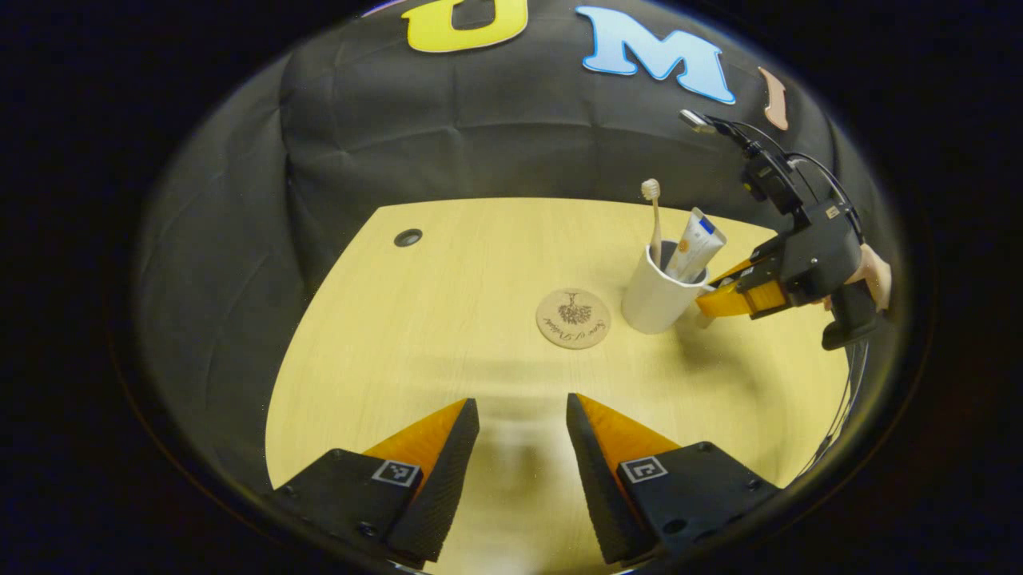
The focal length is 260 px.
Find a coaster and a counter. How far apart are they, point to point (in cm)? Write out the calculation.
Coaster: at (574, 319), depth ≈ 34.1 cm
Counter: at (415, 335), depth ≈ 33.7 cm
Offset in the image plane ≈ 22.2 cm
Depth offset = 34.1 - 33.7 = 0.4 cm
Total distance = √(offset in the image plane² + depth offset²) = √(22.2² + 0.4²) = 22.2 cm
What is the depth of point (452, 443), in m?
0.087
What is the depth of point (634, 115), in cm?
39.2
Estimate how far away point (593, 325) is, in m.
0.333
